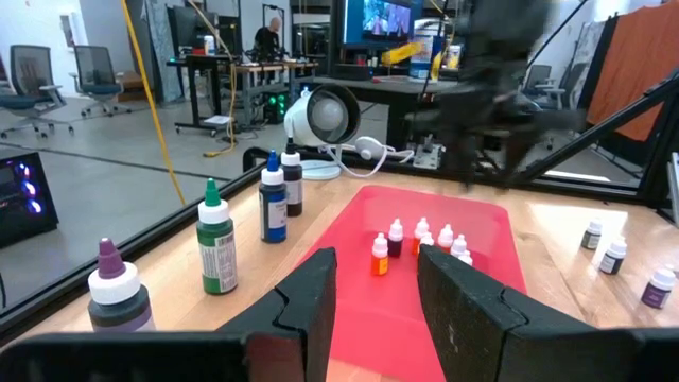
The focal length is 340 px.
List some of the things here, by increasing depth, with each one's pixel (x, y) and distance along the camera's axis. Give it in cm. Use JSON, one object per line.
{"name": "purple paint bottle", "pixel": [119, 302], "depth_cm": 22.2}
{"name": "red mat", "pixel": [381, 327], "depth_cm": 25.7}
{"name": "green paint bottle", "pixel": [215, 232], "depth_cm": 32.2}
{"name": "purple paint bottle", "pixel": [657, 292], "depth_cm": 35.8}
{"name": "small orange bottle", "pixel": [379, 262], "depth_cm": 38.1}
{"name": "black paint bottle", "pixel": [615, 255], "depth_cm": 40.9}
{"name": "small dropper bottle", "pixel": [445, 241], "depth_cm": 41.1}
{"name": "small dropper bottle", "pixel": [396, 230], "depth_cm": 42.0}
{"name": "blue paint bottle", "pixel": [273, 200], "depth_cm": 42.1}
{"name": "small orange bottle", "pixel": [421, 229], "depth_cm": 42.8}
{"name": "small white-capped bottle", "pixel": [591, 238], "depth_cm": 47.1}
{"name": "black paint bottle", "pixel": [292, 168], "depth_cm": 49.0}
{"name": "monitor", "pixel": [382, 20], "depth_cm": 124.7}
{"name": "monitor", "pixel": [191, 30], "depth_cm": 340.3}
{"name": "office chair", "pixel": [36, 94], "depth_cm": 340.5}
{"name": "office chair", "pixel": [96, 79], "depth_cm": 391.2}

